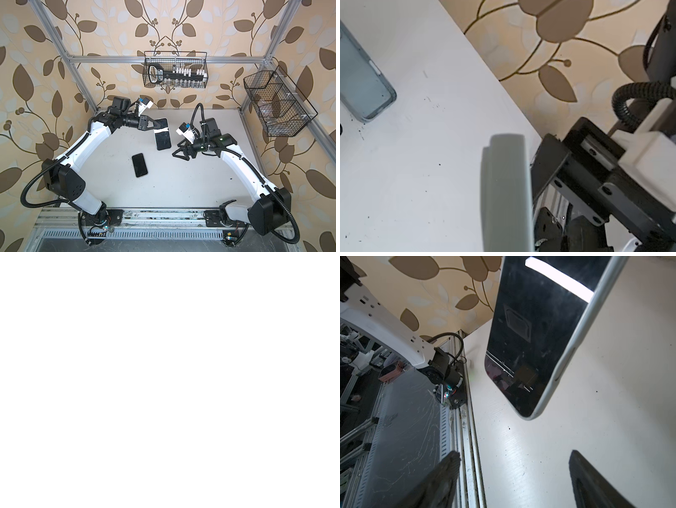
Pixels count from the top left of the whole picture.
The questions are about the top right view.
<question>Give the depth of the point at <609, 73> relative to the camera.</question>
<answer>Approximately 72.4 cm.</answer>
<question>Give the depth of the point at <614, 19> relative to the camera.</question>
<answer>Approximately 66.2 cm.</answer>
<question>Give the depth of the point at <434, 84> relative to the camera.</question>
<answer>Approximately 57.5 cm.</answer>
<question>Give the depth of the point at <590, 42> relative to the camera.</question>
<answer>Approximately 70.1 cm.</answer>
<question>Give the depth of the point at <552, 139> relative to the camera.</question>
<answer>Approximately 24.2 cm.</answer>
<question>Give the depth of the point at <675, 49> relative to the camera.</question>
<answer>Approximately 23.3 cm.</answer>
